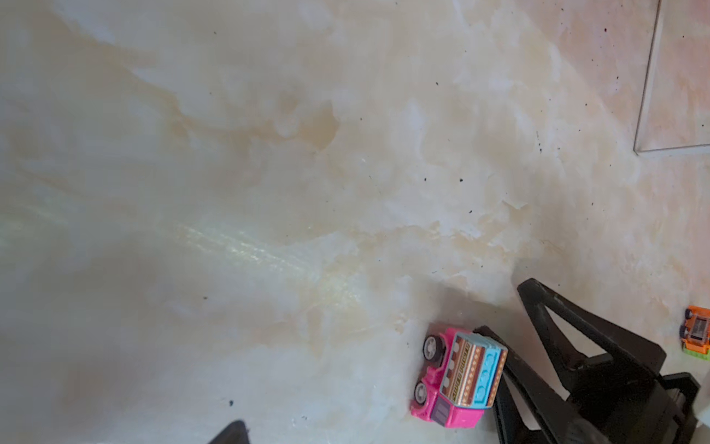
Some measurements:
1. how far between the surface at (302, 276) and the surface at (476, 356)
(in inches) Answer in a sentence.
As the crow flies, the surface at (302, 276) to the surface at (476, 356) is 3.7 inches.
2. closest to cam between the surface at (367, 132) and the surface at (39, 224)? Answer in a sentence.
In the depth comparison of the surface at (367, 132) and the surface at (39, 224), the closer one is the surface at (39, 224).
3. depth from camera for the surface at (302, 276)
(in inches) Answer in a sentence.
The camera is separated from the surface at (302, 276) by 6.4 inches.
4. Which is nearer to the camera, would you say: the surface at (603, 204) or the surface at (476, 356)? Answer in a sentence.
Between the surface at (476, 356) and the surface at (603, 204), the nearer to the camera turns out to be the surface at (476, 356).
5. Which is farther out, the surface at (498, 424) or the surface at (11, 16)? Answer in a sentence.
Comparing the surface at (11, 16) and the surface at (498, 424), the more distant object is the surface at (498, 424).
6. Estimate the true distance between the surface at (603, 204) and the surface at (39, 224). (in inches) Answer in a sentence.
Going straight from the surface at (603, 204) to the surface at (39, 224) covers 13.3 inches.
